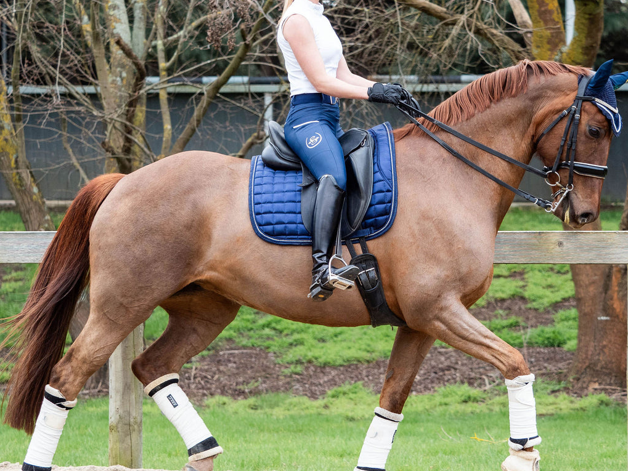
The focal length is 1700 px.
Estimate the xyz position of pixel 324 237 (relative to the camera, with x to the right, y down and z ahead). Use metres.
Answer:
(0.05, 0.01, 7.59)

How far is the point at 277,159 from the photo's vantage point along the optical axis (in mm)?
8196

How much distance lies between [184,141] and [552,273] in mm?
7978

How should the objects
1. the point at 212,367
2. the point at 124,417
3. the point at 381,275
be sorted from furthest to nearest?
the point at 212,367, the point at 124,417, the point at 381,275

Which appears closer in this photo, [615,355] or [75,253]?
[75,253]

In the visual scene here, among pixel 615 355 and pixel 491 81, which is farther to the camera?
pixel 615 355

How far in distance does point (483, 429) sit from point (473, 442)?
1273 mm

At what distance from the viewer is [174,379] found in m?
8.69

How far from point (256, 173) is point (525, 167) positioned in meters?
1.30

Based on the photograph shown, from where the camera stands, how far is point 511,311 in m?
19.9

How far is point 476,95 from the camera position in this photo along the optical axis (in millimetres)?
8177

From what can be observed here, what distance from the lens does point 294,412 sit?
1570cm

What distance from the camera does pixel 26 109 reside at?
23.5 m

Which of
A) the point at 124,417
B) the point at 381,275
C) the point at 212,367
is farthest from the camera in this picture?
the point at 212,367

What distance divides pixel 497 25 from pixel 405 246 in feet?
27.8

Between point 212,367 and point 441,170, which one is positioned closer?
point 441,170

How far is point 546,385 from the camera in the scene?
1631 centimetres

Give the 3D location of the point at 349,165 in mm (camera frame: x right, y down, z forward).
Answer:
(165, -327, 7970)

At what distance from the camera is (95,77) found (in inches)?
720

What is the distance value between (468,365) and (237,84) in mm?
8367

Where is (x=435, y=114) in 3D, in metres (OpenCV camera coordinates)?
(0.61, -0.61, 8.49)

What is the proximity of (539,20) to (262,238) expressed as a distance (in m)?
7.23

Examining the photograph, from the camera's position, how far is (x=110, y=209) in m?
8.27
